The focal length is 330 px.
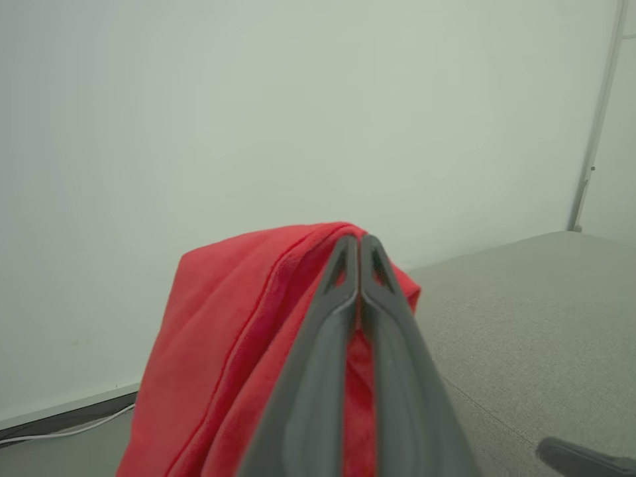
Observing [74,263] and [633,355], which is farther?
[74,263]

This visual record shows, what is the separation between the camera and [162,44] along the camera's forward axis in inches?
22.37

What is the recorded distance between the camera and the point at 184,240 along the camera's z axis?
70.8cm

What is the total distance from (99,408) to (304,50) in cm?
89.7

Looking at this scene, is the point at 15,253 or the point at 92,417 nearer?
the point at 15,253

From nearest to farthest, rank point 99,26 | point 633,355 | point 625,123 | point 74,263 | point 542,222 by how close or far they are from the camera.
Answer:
point 633,355 → point 99,26 → point 74,263 → point 625,123 → point 542,222

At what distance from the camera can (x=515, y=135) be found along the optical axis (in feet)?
3.489

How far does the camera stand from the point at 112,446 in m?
0.673

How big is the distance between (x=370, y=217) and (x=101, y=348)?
0.701 m

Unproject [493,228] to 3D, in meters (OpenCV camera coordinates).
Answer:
(0.683, -0.040, 1.189)

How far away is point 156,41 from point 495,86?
932mm

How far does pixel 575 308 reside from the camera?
541 millimetres

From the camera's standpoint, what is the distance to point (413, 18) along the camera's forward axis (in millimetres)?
739

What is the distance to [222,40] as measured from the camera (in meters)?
0.605

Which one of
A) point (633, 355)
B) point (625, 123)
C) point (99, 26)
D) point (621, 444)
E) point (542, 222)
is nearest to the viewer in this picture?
point (621, 444)

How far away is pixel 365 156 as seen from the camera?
83.5 centimetres

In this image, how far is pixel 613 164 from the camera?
1.060m

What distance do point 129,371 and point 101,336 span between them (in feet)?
0.367

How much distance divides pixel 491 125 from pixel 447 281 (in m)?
0.651

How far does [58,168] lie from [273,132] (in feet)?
1.284

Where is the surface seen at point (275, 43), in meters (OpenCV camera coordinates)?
(-0.086, -0.398, 0.645)

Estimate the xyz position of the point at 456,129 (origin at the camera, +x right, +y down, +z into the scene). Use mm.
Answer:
(424, -334, 936)

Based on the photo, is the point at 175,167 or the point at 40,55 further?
the point at 175,167
